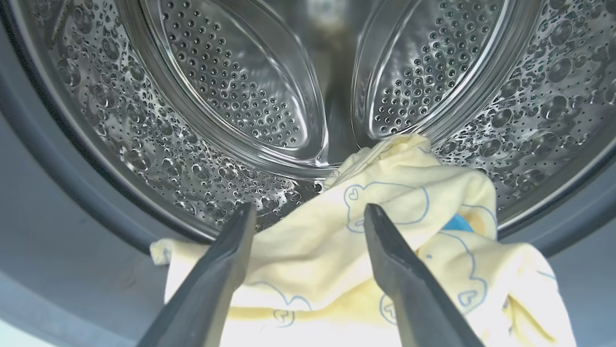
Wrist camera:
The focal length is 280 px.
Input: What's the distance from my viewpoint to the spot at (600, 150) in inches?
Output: 5.8 inches
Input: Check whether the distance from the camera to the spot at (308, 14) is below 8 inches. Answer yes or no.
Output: no
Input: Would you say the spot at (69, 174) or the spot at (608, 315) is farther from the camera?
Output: the spot at (69, 174)
